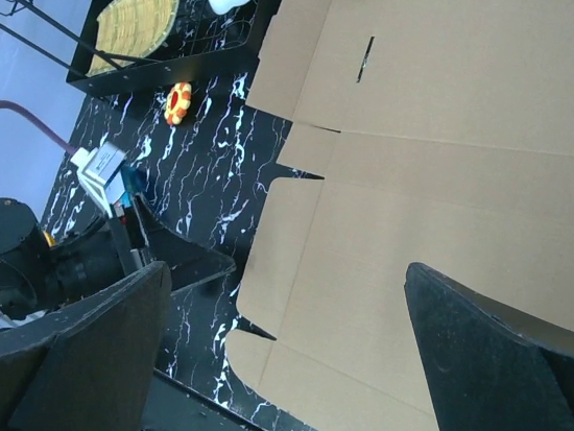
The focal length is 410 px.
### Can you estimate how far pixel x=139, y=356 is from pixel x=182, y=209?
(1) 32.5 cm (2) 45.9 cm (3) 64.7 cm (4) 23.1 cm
2

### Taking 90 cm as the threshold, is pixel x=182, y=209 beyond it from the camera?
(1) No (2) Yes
1

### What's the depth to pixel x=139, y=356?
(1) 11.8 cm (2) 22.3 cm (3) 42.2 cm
1

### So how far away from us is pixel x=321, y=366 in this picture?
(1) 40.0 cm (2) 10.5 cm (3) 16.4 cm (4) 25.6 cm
1

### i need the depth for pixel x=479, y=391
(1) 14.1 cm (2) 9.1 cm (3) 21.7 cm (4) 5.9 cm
2

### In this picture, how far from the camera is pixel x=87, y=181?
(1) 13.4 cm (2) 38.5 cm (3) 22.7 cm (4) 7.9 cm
2

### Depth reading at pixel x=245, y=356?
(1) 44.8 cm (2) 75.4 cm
1

